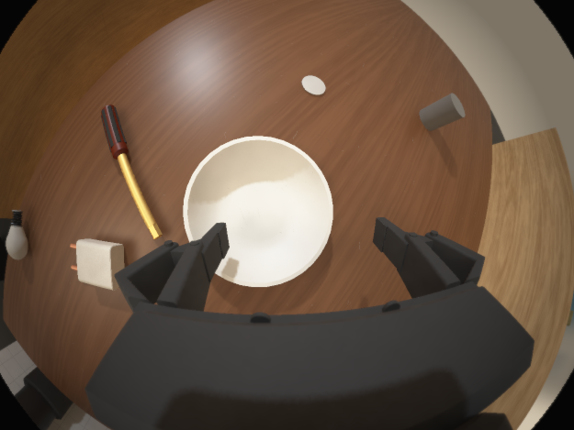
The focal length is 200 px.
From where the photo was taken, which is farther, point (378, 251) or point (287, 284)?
point (378, 251)

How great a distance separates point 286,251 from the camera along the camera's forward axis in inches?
6.03

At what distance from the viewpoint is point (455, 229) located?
0.23 m

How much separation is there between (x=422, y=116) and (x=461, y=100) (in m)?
0.23

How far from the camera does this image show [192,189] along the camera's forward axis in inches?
4.83

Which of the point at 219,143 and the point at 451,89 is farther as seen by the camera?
the point at 451,89

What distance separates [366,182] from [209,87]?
0.17m

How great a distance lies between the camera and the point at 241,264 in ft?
0.46

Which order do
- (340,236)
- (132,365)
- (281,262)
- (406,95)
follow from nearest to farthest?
(132,365) < (281,262) < (340,236) < (406,95)

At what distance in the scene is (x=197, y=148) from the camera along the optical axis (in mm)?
148

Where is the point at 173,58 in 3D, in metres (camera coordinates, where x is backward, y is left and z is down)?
(-0.140, 0.116, -0.160)

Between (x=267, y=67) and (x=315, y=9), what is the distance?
17.0 centimetres

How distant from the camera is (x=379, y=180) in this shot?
19.2cm

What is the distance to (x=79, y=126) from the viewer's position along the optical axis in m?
0.11

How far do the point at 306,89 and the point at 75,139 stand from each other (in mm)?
240

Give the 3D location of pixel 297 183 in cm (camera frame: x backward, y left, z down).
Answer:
(-15.7, -0.8, -2.4)

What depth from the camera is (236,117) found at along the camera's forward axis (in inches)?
6.17

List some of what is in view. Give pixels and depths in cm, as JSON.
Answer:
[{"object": "cylinder", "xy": [442, 112], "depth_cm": 18.4}, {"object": "screwdriver", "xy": [120, 154], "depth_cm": 11.9}, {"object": "coin", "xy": [313, 85], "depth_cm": 17.5}, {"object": "plug", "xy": [98, 262], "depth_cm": 10.2}, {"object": "bowl", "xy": [261, 209], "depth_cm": 15.6}]
